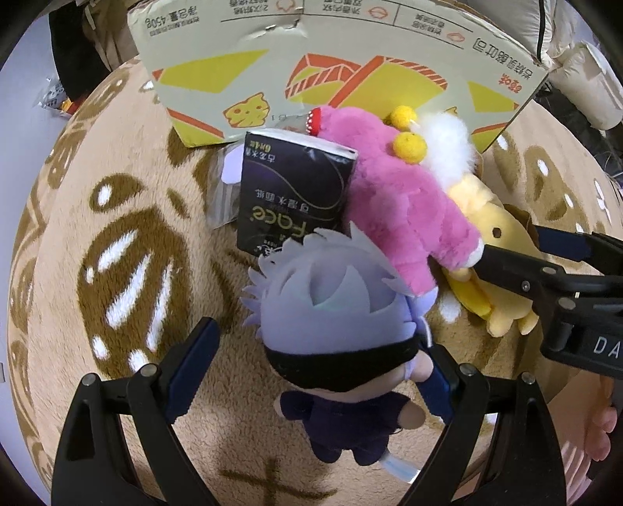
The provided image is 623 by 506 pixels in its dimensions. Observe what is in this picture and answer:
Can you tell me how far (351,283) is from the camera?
0.075m

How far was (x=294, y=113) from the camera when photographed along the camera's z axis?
0.126 m

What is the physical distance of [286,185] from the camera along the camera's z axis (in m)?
0.095

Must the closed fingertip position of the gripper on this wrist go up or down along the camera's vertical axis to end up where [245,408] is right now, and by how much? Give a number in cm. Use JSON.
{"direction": "down", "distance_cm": 5.2}

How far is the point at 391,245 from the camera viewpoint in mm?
88

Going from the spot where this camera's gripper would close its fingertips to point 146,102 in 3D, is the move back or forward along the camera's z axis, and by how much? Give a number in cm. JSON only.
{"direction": "forward", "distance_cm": 3.5}

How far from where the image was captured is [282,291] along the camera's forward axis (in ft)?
0.271

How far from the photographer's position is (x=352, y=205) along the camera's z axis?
94mm

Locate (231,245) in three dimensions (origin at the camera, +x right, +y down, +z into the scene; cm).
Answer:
(-4.4, -0.5, 13.5)

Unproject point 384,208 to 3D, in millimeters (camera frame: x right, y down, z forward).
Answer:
(28, -17, 86)

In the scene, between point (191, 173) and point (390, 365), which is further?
point (191, 173)

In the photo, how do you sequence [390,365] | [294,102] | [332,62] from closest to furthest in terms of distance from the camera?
1. [390,365]
2. [332,62]
3. [294,102]

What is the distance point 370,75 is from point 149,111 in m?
0.196

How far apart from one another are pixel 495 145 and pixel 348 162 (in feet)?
0.680

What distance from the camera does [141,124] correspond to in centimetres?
15.4

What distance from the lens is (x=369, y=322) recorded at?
72mm

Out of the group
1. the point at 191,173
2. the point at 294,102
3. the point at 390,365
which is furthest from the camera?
the point at 191,173

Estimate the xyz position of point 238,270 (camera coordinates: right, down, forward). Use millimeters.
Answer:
(-39, 9, 132)

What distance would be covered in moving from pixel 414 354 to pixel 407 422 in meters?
0.037

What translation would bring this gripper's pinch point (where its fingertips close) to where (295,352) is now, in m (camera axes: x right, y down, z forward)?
(-0.004, 0.000, -0.052)

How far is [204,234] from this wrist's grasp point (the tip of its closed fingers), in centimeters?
7.8

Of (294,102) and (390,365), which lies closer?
(390,365)

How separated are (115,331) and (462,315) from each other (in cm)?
22.9

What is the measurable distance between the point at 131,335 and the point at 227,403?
7.5cm

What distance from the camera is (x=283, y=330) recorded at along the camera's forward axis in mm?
81

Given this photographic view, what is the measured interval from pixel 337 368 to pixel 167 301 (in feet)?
0.352
